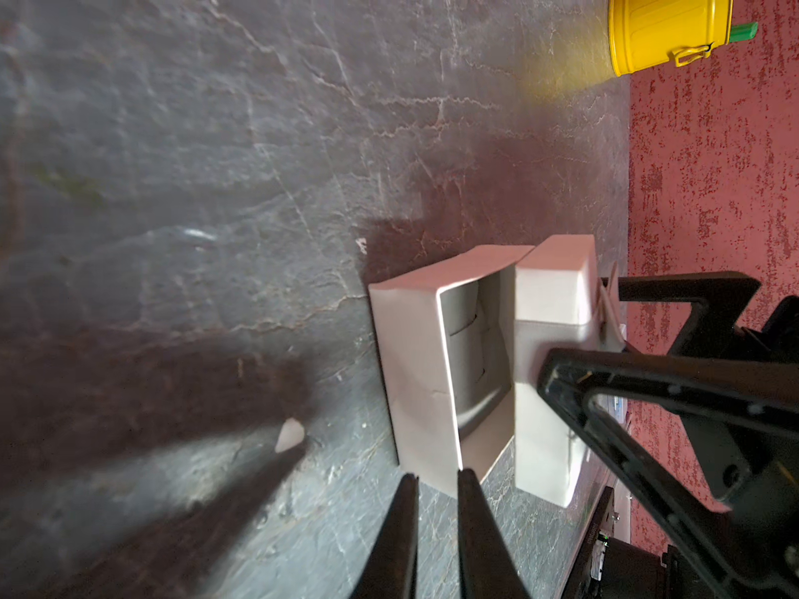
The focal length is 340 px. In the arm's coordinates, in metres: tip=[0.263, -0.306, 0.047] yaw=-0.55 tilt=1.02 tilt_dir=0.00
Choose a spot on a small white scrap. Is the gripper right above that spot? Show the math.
Small white scrap: at (288, 435)
Going straight down, the gripper lands at: (355, 453)
Offset right in the picture ≈ -0.024 m
Offset up in the picture ≈ 0.014 m
Picture right, in the arm's axes = (cos(yaw), sin(yaw)) = (cos(-0.55), sin(-0.55)) = (0.853, -0.523)
Picture up, in the arm's axes = (-sin(yaw), cos(yaw)) = (0.523, 0.853)
Move = offset right × picture right + offset up × picture up = -0.024 × (0.853, -0.523) + 0.014 × (0.523, 0.853) = (-0.013, 0.024) m
New position = tip + move = (0.263, -0.306) + (-0.013, 0.024) = (0.250, -0.282) m
Length of the move = √((-0.013)² + 0.024²) = 0.027 m
Lined up (within 0.02 m)? 0.027 ≥ 0.02, so no
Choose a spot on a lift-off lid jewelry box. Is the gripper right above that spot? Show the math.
Lift-off lid jewelry box: at (420, 373)
Going straight down, the gripper lands at: (355, 453)
Offset right in the picture ≈ 0.010 m
Offset up in the picture ≈ 0.027 m
Picture right, in the arm's axes = (cos(yaw), sin(yaw)) = (cos(-0.55), sin(-0.55)) = (0.853, -0.523)
Picture up, in the arm's axes = (-sin(yaw), cos(yaw)) = (0.523, 0.853)
Move = offset right × picture right + offset up × picture up = 0.010 × (0.853, -0.523) + 0.027 × (0.523, 0.853) = (0.023, 0.018) m
New position = tip + move = (0.263, -0.306) + (0.023, 0.018) = (0.286, -0.288) m
Length of the move = √(0.023² + 0.018²) = 0.029 m
Lined up (within 0.02 m)? 0.029 ≥ 0.02, so no
